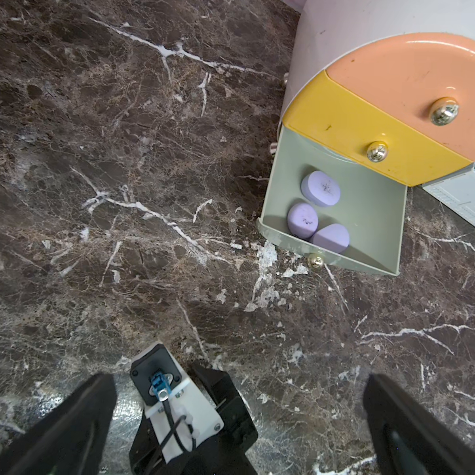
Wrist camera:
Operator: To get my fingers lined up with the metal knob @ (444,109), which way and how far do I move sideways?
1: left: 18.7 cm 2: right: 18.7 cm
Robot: 2
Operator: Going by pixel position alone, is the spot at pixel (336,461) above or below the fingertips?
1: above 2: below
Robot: 2
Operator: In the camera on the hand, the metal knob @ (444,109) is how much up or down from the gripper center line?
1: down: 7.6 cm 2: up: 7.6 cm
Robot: 2
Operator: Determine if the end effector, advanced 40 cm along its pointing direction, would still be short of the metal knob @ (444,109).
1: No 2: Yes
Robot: 1
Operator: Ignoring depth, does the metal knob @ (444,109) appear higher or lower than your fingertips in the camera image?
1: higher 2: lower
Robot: 1
